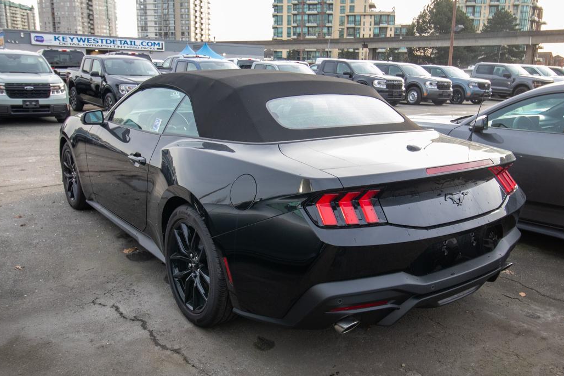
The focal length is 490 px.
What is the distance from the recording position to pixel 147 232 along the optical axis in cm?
376

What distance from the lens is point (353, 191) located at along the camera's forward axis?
2361 millimetres

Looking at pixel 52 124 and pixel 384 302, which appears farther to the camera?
pixel 52 124

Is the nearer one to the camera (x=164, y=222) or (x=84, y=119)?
(x=164, y=222)

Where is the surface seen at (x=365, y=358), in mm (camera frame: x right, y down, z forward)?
(494, 1005, 2884)

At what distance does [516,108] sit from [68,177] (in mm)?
4803

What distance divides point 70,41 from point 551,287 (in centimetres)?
4953

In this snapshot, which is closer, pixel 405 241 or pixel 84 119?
pixel 405 241

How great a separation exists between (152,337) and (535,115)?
156 inches

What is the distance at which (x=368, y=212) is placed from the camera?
94.7 inches

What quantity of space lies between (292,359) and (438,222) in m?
1.16

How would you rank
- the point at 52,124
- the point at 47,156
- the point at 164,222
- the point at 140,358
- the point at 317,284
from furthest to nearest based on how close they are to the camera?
the point at 52,124 > the point at 47,156 > the point at 164,222 > the point at 140,358 > the point at 317,284

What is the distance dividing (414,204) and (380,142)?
27.7 inches

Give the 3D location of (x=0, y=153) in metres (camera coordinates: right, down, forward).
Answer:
(-4.94, -0.61, 8.80)

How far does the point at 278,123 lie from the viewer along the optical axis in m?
3.07

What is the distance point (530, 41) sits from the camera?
6221 cm

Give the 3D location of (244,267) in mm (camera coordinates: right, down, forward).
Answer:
(-197, 420, 2619)

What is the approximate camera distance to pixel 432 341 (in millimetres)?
3055

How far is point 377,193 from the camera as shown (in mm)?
2419

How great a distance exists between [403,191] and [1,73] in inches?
486

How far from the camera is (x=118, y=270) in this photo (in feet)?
13.2

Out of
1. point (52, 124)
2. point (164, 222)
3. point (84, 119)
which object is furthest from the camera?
point (52, 124)

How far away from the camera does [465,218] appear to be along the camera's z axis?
2694 mm
